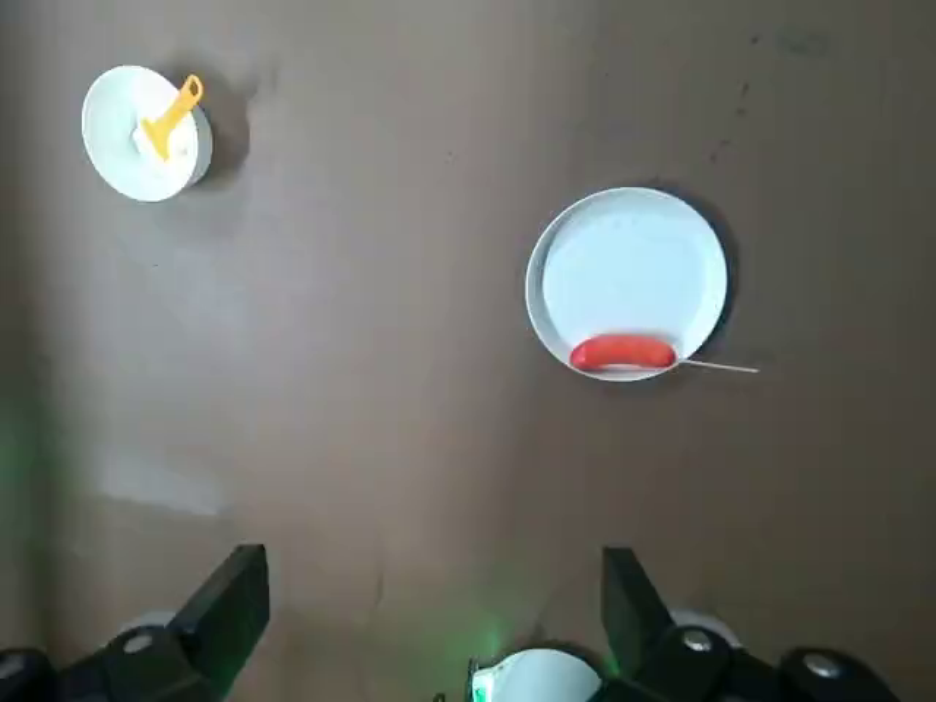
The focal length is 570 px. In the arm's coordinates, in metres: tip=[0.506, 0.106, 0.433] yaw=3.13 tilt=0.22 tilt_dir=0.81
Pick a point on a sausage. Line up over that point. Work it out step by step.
Sausage: pixel (609, 350)
Where the gripper would land: (526, 292)
Offset right in the image ≈ 0.081 m
Offset up in the image ≈ -0.053 m
Image right, in the arm's axes = (cos(yaw), sin(yaw)) = (cos(3.13), sin(3.13)) = (-1.000, 0.012)
Image up, in the arm's axes = (-sin(yaw), cos(yaw)) = (-0.012, -1.000)
Move = offset right · image right + offset up · image up = 0.081 · (-1.000, 0.012) + (-0.053) · (-0.012, -1.000) = (-0.080, 0.054) m
Target = tip + move = (0.506, 0.106) + (-0.080, 0.054) = (0.426, 0.160) m
Length of the move = √((-0.080)² + 0.054²) = 0.097 m
Lined up before moving (within 0.02 m)? 0.097 ≥ 0.02, so no
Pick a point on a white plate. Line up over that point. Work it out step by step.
White plate: pixel (629, 262)
Where the gripper would land: (526, 292)
Offset right in the image ≈ 0.097 m
Offset up in the image ≈ 0.029 m
Image right, in the arm's axes = (cos(yaw), sin(yaw)) = (cos(3.13), sin(3.13)) = (-1.000, 0.012)
Image up, in the arm's axes = (-sin(yaw), cos(yaw)) = (-0.012, -1.000)
Move = offset right · image right + offset up · image up = 0.097 · (-1.000, 0.012) + 0.029 · (-0.012, -1.000) = (-0.097, -0.028) m
Target = tip + move = (0.506, 0.106) + (-0.097, -0.028) = (0.409, 0.078) m
Length of the move = √((-0.097)² + (-0.028)²) = 0.101 m
Lined up before moving (within 0.02 m)? 0.101 ≥ 0.02, so no
